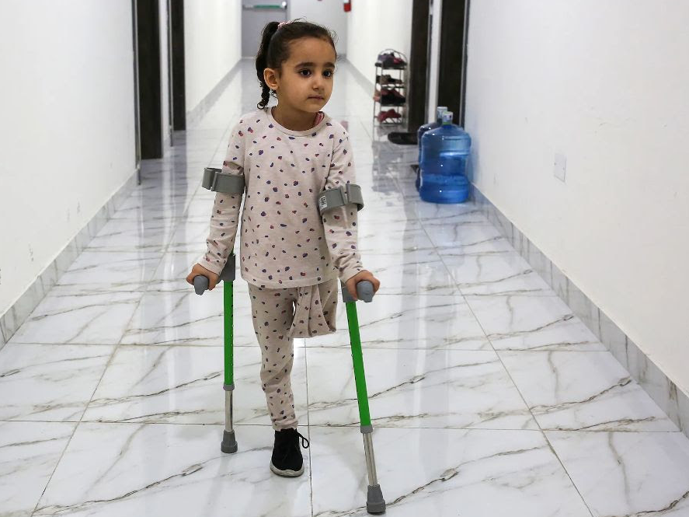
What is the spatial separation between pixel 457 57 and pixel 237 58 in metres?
11.4

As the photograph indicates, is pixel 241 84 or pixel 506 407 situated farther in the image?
pixel 241 84

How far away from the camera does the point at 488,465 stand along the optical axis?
2.37 metres

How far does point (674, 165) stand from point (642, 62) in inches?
17.4

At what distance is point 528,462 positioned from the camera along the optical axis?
2.40 metres

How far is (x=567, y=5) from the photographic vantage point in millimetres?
3778

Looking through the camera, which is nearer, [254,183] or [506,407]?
[254,183]

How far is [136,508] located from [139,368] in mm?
871

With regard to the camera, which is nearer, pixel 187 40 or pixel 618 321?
pixel 618 321

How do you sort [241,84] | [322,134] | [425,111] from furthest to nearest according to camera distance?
[241,84] → [425,111] → [322,134]

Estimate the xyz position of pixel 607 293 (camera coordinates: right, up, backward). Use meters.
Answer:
(0.93, -0.12, -3.22)

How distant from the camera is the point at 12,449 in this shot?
7.74 feet

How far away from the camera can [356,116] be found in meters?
9.52

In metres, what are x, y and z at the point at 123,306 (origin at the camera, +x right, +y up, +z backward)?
(-0.87, -0.19, -3.50)

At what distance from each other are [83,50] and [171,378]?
2.19 meters

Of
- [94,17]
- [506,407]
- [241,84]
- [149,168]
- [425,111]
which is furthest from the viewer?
[241,84]

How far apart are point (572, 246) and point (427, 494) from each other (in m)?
1.71

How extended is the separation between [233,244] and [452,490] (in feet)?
2.70

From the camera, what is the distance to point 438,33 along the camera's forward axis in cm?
624

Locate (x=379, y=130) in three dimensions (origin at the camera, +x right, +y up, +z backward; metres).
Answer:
(0.33, 1.21, -8.51)

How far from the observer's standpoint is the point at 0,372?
2.84 m

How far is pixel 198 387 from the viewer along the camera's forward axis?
110 inches

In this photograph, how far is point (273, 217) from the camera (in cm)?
203
